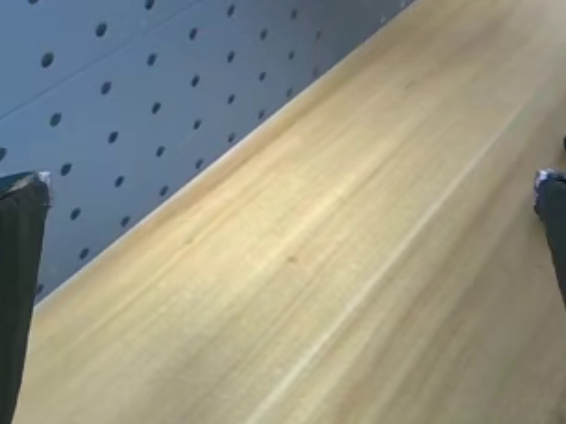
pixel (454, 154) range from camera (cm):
36.2
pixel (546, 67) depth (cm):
41.5
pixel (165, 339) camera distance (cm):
28.4
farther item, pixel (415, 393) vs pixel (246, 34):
pixel (246, 34)
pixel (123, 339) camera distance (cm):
28.3
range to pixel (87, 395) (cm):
26.6
